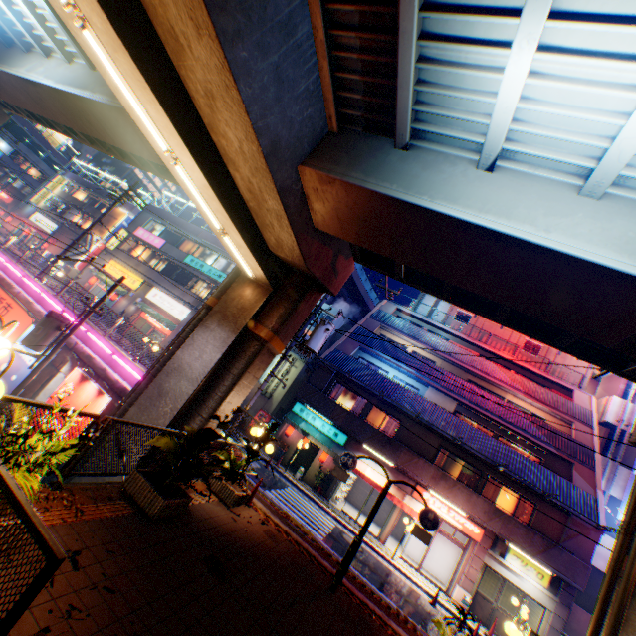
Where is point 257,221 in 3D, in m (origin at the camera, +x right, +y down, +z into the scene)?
(-1.70, -2.69, 8.88)

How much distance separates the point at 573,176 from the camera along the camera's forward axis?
18.5ft

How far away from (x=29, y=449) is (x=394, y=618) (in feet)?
37.9

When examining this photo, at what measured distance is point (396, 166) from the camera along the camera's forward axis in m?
6.64

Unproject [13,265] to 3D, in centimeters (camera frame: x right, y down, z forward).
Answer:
(-1858, -322, 1939)

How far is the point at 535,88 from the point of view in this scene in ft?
16.3

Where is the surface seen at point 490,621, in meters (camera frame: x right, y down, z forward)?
(8.84, 15.59, 16.35)

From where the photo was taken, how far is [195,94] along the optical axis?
5.85 metres

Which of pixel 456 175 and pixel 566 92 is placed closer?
pixel 566 92

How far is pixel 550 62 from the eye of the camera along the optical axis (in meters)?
4.61

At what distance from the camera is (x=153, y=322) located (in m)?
29.1

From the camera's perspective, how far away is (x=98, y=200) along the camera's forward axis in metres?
44.7

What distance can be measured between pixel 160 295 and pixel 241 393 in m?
23.2

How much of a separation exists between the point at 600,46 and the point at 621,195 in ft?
7.71

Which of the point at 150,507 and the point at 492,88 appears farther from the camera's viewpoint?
the point at 150,507

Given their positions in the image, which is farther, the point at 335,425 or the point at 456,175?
the point at 335,425

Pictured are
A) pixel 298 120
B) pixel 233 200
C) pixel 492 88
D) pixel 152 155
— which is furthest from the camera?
pixel 152 155

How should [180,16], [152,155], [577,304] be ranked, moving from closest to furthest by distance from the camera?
[180,16]
[577,304]
[152,155]

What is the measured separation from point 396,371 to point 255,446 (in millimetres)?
16438

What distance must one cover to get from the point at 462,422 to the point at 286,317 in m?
15.4

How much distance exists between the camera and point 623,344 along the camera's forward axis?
19.7ft

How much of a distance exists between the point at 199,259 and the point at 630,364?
3077 cm

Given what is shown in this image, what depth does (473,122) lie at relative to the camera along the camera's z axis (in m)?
5.77
